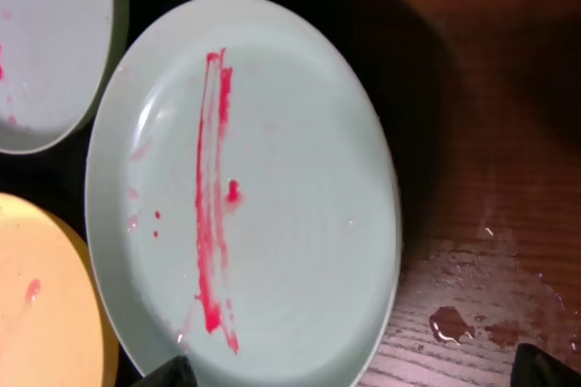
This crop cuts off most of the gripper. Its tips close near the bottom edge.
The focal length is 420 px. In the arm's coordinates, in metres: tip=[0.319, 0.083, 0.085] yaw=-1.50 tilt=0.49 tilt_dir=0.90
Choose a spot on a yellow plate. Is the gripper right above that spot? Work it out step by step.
Yellow plate: at (9, 325)
Going straight down, the gripper lands at: (424, 289)
Offset right in the picture ~ -0.266 m
Offset up in the picture ~ -0.046 m
Picture right, in the arm's axes = (cos(yaw), sin(yaw)) = (cos(-1.50), sin(-1.50)) = (0.071, -0.997)
Picture up, in the arm's axes = (-sin(yaw), cos(yaw)) = (0.997, 0.071)
Move = offset right * picture right + offset up * picture up = -0.266 * (0.071, -0.997) + (-0.046) * (0.997, 0.071) = (-0.065, 0.262) m
Target = tip + move = (0.319, 0.083) + (-0.065, 0.262) = (0.254, 0.345) m
Distance to move = sqrt((-0.065)**2 + 0.262**2) = 0.270 m
Lined up (within 0.02 m)? 0.270 >= 0.02, so no
